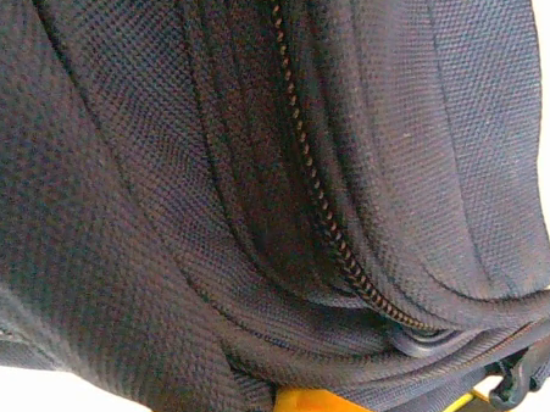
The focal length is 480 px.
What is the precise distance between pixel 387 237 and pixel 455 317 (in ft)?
0.087

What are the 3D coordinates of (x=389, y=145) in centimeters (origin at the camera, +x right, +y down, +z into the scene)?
(1.7, -0.9, 7.5)

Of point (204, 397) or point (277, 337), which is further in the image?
point (277, 337)

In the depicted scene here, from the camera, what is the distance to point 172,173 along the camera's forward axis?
71 mm

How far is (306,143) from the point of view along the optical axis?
7.2 cm

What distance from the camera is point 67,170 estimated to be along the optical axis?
0.052 metres

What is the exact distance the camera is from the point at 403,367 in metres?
0.099

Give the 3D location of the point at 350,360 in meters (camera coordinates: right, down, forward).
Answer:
(0.014, 0.029, 0.091)

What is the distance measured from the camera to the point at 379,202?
7.5 cm

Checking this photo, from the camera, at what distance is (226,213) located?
0.078 meters

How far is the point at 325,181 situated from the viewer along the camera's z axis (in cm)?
7.3

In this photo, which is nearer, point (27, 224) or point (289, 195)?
point (27, 224)

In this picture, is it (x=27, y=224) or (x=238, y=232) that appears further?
(x=238, y=232)

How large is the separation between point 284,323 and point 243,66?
4.3 cm

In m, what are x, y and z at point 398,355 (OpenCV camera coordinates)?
(0.025, 0.031, 0.098)

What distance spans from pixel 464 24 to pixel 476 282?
0.153 ft

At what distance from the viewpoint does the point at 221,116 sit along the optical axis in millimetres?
73

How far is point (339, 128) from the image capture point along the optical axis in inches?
2.73

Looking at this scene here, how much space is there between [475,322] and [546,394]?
0.323m

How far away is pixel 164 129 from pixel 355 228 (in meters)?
0.032

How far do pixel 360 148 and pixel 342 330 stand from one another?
0.038 m
